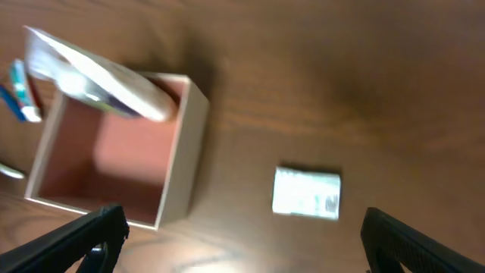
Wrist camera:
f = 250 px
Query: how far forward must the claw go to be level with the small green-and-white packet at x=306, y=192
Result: It's 0.194 metres.
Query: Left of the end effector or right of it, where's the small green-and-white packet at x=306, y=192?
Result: The answer is right.
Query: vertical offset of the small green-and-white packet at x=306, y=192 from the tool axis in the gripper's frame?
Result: You'd move 0.134 metres down.
